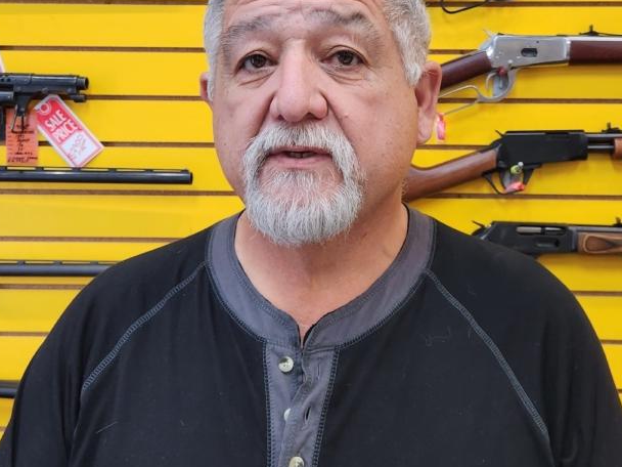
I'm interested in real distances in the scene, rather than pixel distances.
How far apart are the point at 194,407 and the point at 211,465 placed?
97 mm

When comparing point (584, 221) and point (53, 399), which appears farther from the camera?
point (584, 221)

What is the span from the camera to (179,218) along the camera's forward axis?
2447 mm

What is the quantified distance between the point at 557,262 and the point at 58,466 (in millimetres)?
1653

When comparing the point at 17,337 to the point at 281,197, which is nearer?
the point at 281,197

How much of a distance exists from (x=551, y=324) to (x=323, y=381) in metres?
0.43

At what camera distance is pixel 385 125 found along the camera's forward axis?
1174 millimetres

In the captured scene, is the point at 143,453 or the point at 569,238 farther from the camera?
the point at 569,238

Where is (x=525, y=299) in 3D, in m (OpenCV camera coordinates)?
(0.40, 0.12, 1.27)

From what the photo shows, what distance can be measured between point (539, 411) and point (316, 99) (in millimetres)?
648

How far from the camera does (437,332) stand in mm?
1234

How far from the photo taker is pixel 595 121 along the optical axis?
225 cm

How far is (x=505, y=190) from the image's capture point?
2258mm

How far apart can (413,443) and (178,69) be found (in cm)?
163

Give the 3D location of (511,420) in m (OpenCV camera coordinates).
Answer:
(0.34, 0.31, 1.18)

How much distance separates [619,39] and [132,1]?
5.39ft

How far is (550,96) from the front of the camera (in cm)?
225

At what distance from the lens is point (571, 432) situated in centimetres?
120

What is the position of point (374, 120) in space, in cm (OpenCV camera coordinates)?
(11, -20, 117)

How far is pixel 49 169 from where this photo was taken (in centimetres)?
241

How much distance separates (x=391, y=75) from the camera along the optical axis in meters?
1.19
